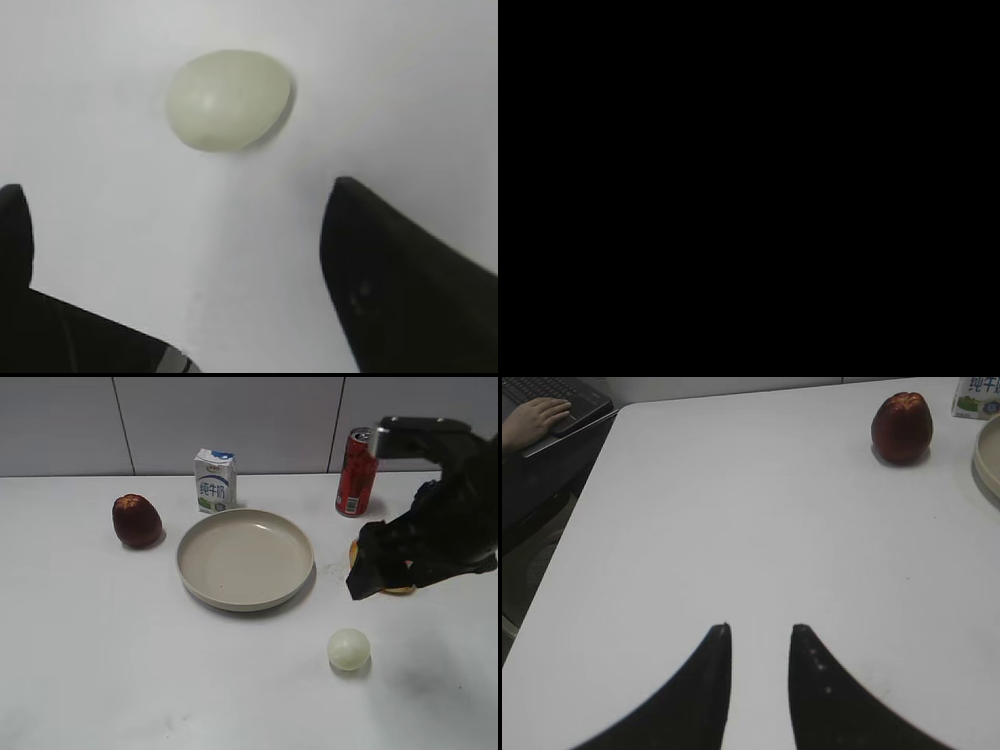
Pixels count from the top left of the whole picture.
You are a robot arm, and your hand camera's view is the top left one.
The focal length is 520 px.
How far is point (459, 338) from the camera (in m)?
0.07
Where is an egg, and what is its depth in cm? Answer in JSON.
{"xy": [226, 100], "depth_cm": 23.3}
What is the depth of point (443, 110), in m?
0.22
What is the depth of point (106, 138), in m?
0.28
